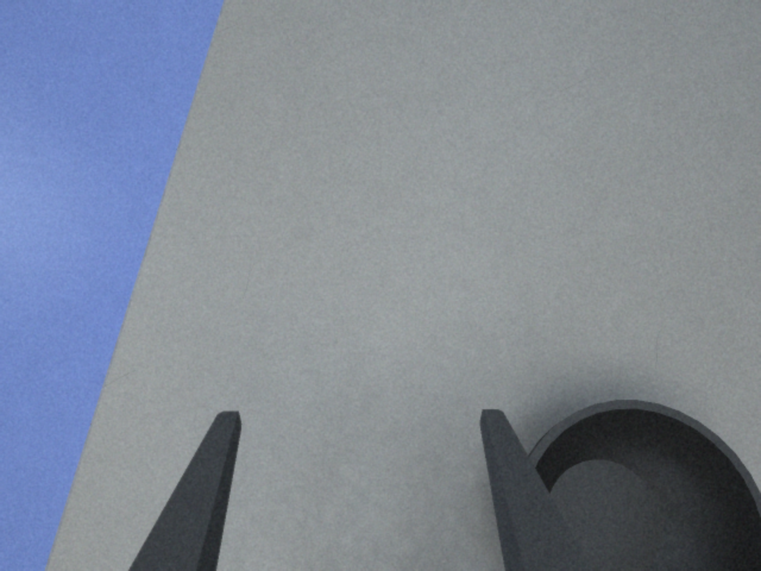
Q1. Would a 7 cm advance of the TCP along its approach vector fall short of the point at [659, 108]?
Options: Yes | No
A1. Yes

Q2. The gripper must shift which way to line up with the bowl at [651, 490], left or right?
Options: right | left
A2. right

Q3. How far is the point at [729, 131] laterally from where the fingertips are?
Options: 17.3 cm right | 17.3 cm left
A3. 17.3 cm right

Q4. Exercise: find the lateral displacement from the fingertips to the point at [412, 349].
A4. 2.0 cm right

